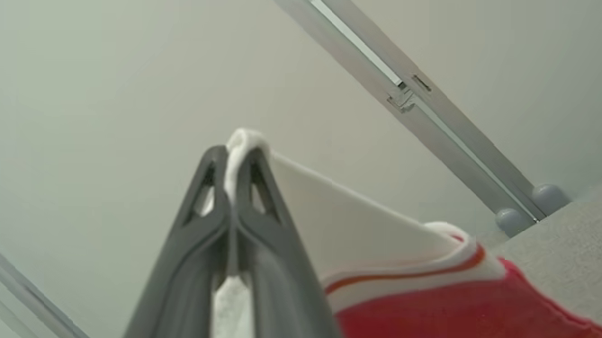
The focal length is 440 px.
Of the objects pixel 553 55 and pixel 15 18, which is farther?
pixel 15 18

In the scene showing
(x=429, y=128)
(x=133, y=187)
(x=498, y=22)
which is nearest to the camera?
(x=498, y=22)

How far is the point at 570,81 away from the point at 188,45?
59.1 cm

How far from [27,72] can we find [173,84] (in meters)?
0.331

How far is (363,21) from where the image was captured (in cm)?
70.8

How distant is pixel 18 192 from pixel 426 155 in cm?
88.3

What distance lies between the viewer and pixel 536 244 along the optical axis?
47.1 centimetres

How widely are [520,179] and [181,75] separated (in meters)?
0.587

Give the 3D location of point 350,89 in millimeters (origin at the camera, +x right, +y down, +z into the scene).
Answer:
(80, -132, 753)

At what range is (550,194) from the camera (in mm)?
764

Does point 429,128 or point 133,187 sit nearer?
point 429,128

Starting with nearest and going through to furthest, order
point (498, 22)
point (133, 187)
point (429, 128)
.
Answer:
point (498, 22) < point (429, 128) < point (133, 187)

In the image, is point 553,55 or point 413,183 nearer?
point 553,55

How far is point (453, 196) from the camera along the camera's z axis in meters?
0.800

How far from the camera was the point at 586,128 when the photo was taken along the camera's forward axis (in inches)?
28.38

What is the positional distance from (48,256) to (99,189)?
10.56 inches

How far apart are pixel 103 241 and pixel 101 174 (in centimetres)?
16.8

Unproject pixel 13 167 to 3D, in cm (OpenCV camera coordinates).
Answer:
(-65.7, 0.4, 92.3)

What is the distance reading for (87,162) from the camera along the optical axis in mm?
887

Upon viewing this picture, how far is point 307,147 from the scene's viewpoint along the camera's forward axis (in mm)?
806

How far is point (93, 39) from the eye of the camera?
0.773 metres

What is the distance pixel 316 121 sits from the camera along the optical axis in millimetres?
784

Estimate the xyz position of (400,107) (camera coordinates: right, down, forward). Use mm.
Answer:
(159, -101, 755)
